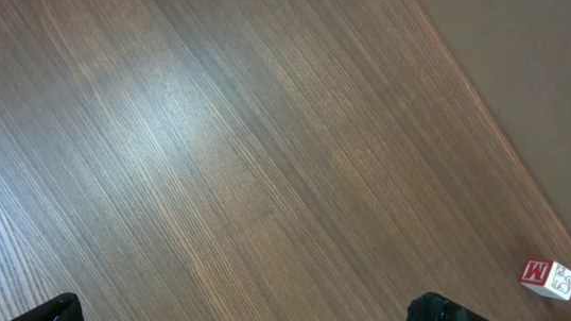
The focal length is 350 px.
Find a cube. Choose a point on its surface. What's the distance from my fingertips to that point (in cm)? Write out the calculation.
Where the fingertips would meet: pixel (249, 312), depth ≈ 9.5 cm
Cube: pixel (547, 277), depth ≈ 34.8 cm
Forward = object depth - fingertip depth = 34.8 - 9.5 = 25.3 cm
Right of the fingertips ≈ 30.1 cm
Down from the fingertips ≈ 5.6 cm
Distance = sqrt(forward^2 + right^2 + down^2) = sqrt(25.3^2 + 30.1^2 + 5.6^2) = 39.7 cm
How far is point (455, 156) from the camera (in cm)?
38.6
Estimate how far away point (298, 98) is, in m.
0.374
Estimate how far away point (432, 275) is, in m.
0.365
